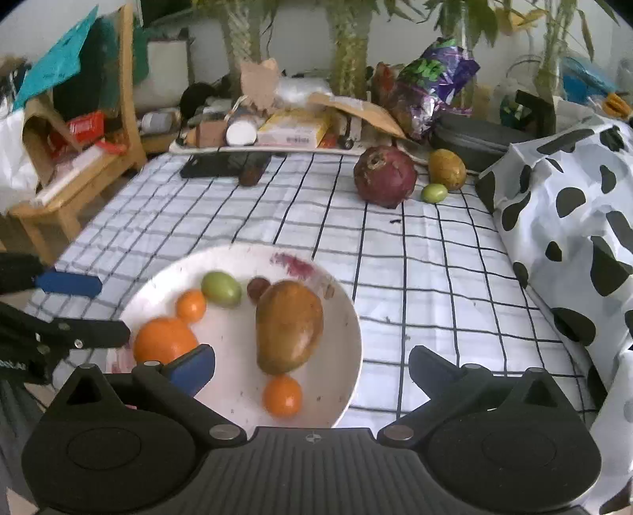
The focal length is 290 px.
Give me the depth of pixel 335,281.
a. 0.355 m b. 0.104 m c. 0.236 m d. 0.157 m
c
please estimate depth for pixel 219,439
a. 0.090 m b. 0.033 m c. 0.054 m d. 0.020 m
c
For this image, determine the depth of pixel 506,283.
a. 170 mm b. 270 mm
b
